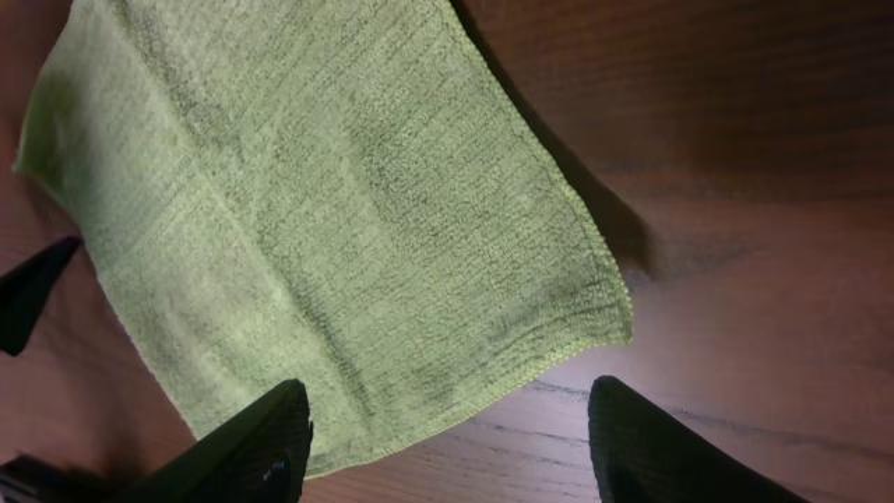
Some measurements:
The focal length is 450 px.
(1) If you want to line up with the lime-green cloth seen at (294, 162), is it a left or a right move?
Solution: left
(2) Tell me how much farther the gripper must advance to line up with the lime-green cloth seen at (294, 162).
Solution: roughly 5.7 inches
